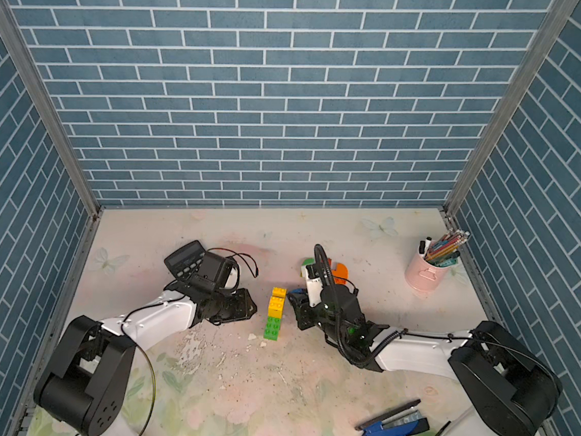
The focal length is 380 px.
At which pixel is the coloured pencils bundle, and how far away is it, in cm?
(442, 252), 97.0 cm
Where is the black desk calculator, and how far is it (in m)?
(176, 263), 1.058 m
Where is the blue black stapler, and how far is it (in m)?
(394, 425), 0.801 m
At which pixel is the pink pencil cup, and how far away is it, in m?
(424, 276), 0.983 m
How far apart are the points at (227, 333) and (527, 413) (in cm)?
64.5
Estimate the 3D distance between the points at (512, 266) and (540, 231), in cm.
13.5
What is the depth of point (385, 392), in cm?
86.2
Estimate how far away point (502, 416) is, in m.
0.461
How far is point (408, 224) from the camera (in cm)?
122.2
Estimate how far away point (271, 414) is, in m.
0.835
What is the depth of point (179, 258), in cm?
106.5
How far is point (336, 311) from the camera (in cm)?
70.5
